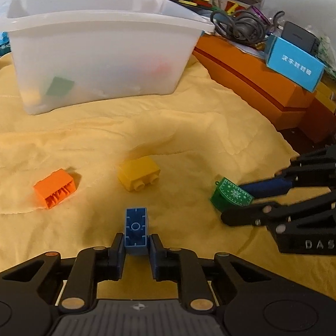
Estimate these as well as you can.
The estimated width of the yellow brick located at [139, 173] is 3.7 cm.
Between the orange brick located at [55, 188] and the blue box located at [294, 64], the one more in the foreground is the orange brick.
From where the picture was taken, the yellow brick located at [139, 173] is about 18.7 cm away.
